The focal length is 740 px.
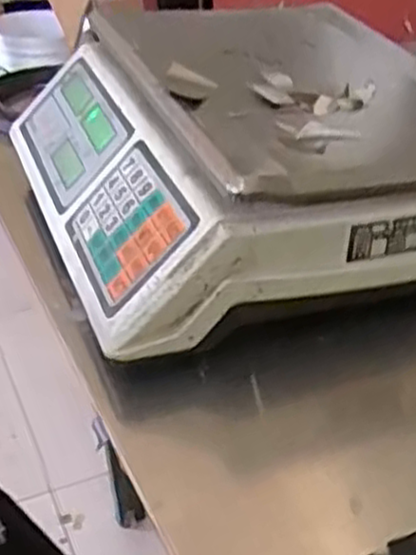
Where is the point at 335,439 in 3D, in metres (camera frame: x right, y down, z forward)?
(0.091, 0.115, 0.510)

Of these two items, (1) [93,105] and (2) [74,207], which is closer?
(2) [74,207]

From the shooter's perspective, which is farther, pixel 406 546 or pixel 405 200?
pixel 405 200

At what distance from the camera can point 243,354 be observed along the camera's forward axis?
0.474 m

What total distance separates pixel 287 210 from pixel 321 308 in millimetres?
79

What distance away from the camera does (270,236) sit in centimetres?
43.2

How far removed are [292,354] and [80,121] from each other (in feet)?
0.828

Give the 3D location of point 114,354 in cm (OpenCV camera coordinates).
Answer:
(-5.5, 4.5, 43.6)

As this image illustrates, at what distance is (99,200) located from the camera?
20.19 inches

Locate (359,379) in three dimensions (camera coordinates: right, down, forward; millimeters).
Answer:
(106, 71, 507)

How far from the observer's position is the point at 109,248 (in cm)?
48.1

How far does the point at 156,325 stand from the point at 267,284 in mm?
70

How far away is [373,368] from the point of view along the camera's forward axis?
510 mm

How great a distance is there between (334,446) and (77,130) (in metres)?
0.307

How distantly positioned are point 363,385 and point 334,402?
0.081 feet

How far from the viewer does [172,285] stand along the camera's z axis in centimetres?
42.9

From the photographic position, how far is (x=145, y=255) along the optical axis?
455mm

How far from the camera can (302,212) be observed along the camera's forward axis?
0.433m

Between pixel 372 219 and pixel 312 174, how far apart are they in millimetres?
51

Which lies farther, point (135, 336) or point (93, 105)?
point (93, 105)

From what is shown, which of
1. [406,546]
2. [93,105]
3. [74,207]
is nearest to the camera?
[406,546]

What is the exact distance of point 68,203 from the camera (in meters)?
0.551

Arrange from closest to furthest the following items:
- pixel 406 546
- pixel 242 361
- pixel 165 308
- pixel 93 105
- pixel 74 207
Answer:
pixel 406 546 < pixel 165 308 < pixel 242 361 < pixel 74 207 < pixel 93 105
